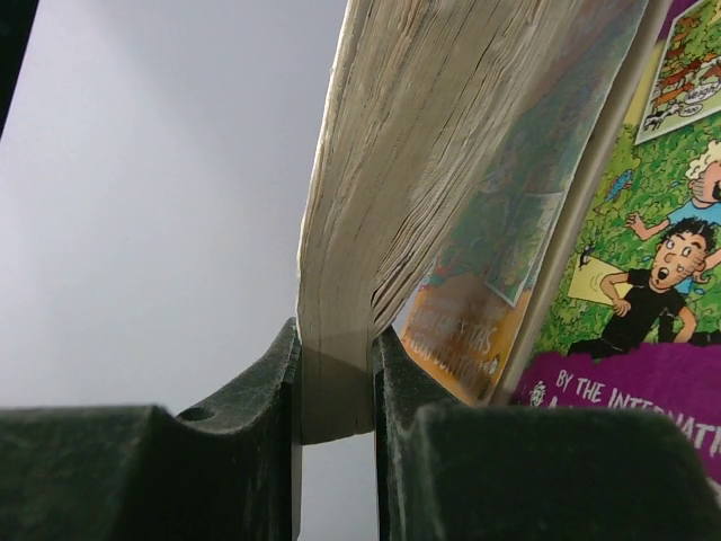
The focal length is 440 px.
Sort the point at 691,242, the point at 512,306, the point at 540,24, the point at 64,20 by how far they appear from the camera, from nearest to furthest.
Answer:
the point at 691,242 → the point at 540,24 → the point at 512,306 → the point at 64,20

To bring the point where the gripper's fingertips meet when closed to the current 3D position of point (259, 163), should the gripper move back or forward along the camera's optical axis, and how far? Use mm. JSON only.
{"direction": "forward", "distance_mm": 410}

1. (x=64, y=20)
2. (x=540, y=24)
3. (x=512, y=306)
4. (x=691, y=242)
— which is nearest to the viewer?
(x=691, y=242)

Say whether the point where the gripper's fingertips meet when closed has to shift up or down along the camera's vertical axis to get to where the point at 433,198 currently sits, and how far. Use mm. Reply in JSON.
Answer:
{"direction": "up", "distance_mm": 40}

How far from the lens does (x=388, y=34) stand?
0.10 m

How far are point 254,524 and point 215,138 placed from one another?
55.5 cm

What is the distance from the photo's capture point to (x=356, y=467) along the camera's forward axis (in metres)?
0.62

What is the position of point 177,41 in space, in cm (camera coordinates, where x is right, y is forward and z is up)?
(-23.2, 54.4, 29.0)

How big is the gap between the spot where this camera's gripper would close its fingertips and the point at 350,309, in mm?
26

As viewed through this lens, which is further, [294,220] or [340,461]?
[340,461]

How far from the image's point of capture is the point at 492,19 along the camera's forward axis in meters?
0.11

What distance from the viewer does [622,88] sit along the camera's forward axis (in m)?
0.13

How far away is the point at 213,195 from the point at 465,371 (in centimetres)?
48.4

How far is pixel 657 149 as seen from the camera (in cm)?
10.5

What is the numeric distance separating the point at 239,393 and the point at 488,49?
0.333ft

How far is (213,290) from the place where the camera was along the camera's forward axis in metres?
0.57

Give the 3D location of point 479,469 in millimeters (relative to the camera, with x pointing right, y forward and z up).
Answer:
(9, 33, -15)

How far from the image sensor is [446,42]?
0.353 ft

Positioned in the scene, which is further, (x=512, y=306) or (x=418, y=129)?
(x=512, y=306)

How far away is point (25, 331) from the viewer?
1.847ft

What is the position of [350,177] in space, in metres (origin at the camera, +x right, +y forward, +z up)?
(-0.003, 0.114, 0.025)

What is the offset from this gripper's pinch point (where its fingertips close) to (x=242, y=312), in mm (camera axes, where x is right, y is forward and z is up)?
(-153, 428, -31)

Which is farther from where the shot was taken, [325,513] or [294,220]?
[325,513]

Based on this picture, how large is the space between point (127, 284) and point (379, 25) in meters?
0.56

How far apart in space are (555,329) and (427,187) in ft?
0.17

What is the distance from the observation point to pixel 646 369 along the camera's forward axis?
0.08 metres

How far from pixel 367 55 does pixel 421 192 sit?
0.122 feet
